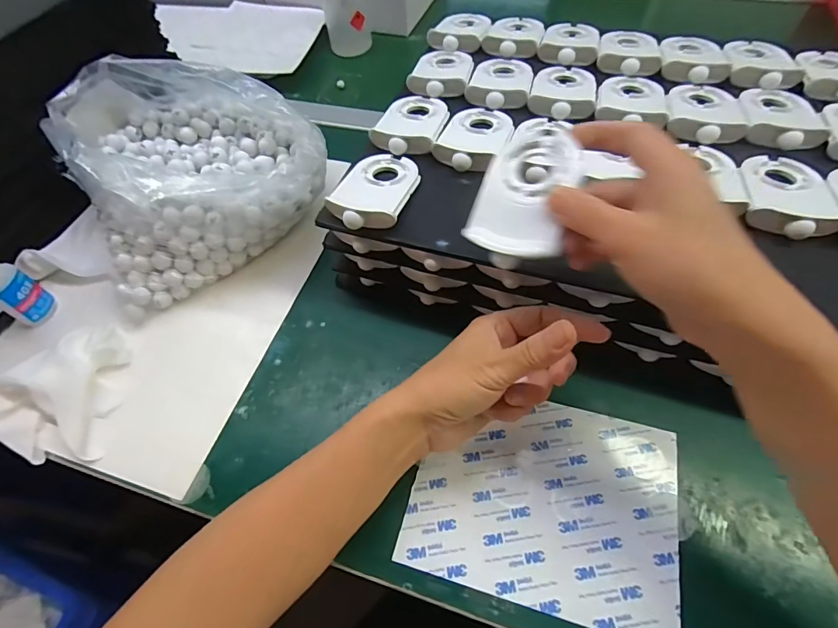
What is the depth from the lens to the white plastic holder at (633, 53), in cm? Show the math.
Opposite edges: (597, 57), (661, 57)
Physical size across the view ≈ 6.5 cm
Size in pixels = 661 − 597 = 64 px
Focal length ≈ 440 px
Depth = focal length × physical size / size in pixels = 440 × 6.5 / 64 = 44.7 cm
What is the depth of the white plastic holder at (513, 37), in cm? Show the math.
Opposite edges: (484, 36), (541, 38)
Physical size across the view ≈ 6.3 cm
Size in pixels = √((541 − 484)² + (38 − 36)²) = 57 px
Depth = focal length × physical size / size in pixels = 440 × 6.3 / 57 = 48.6 cm
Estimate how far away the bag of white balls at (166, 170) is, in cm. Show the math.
Opposite edges: (111, 55), (218, 280)
Physical size across the view ≈ 24.7 cm
Size in pixels = √((218 − 111)² + (280 − 55)²) = 249 px
Depth = focal length × physical size / size in pixels = 440 × 24.7 / 249 = 43.6 cm
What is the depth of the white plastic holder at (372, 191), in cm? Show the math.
Opposite edges: (409, 159), (347, 228)
Physical size across the view ≈ 7.3 cm
Size in pixels = √((409 − 347)² + (228 − 159)²) = 93 px
Depth = focal length × physical size / size in pixels = 440 × 7.3 / 93 = 34.5 cm
